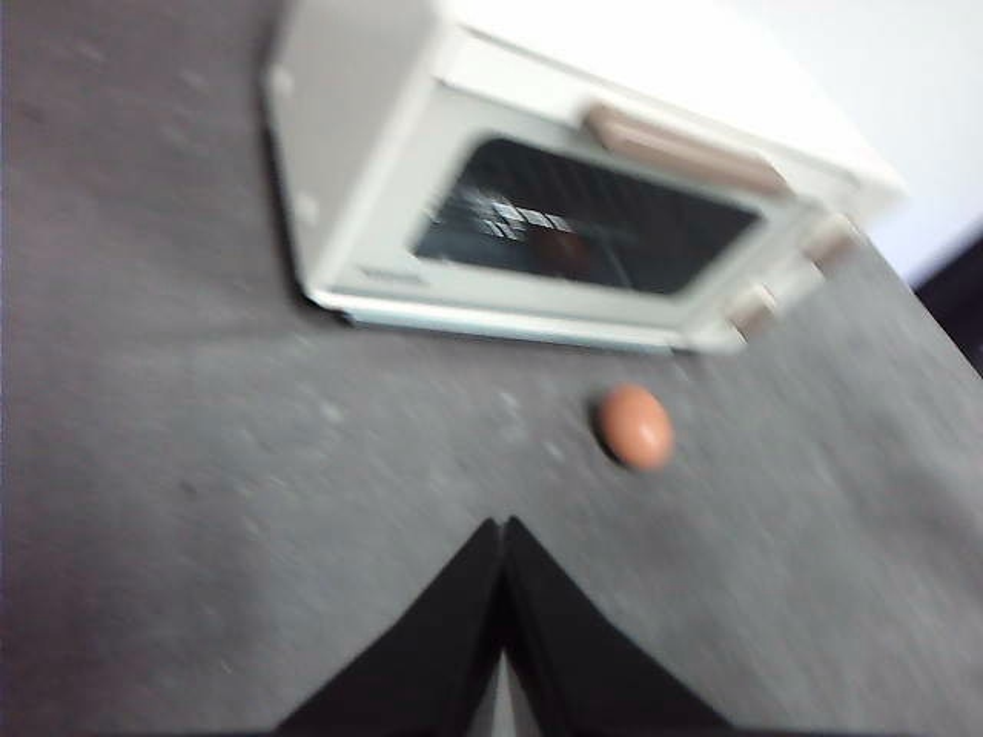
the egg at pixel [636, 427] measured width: 5.3 cm
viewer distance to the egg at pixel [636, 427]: 46.7 cm
